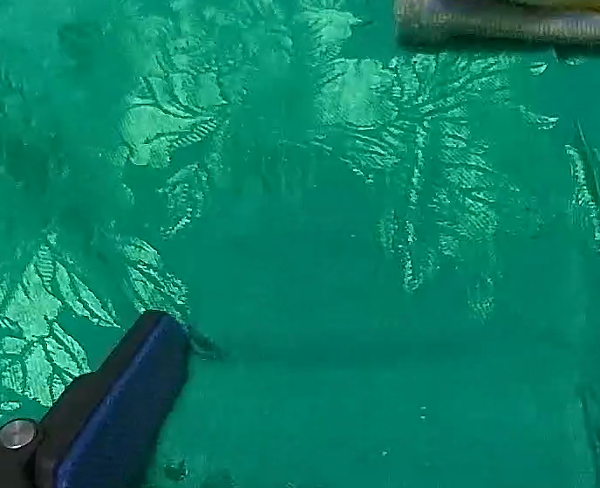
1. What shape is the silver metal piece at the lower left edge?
Round, like a disc
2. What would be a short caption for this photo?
Gripper over green patterned fabric
3. dist pixel <54, 257> to the green bedspread at <255, 147> (centimeters)? Return JSON.
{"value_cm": 5.6}
4. distance from camera to the green bedspread at <255, 147> (centimeters)? Return JSON.
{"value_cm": 12.7}
5. Which one is less deep in the scene, pixel <244, 344> or pixel <83, 20>? Return JSON.
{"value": "pixel <244, 344>"}
6. depth from camera for pixel <229, 195>
Report lengths in centimeters. Return JSON.
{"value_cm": 12.1}
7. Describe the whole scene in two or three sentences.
A shiny green fabric with a leafy, floral pattern fills most of the view. A dark gripper finger with a blue side reaches in from the lower left. Part of a brownish-grey object rests at the upper right edge.
